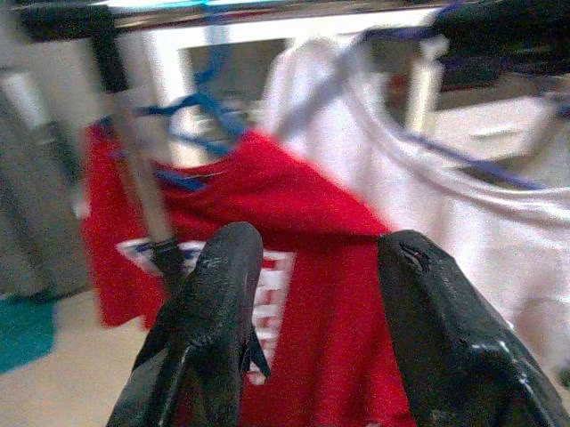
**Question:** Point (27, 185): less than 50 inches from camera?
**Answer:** Yes

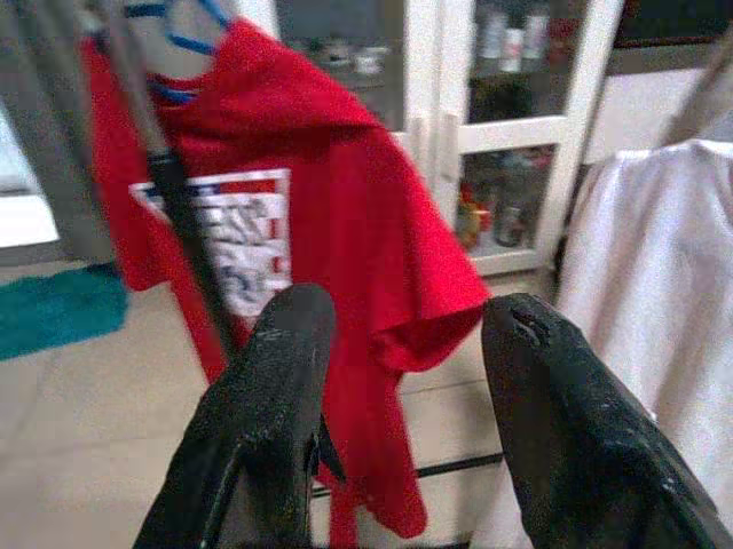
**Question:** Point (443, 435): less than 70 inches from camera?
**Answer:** Yes

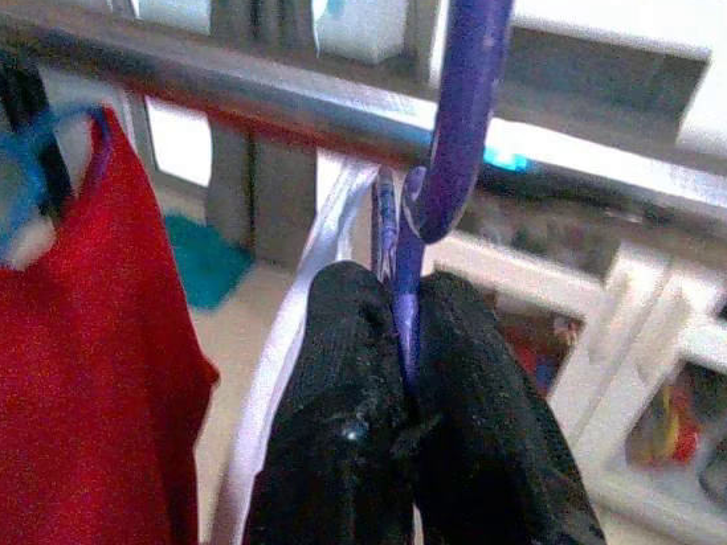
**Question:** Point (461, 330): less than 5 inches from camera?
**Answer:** Yes

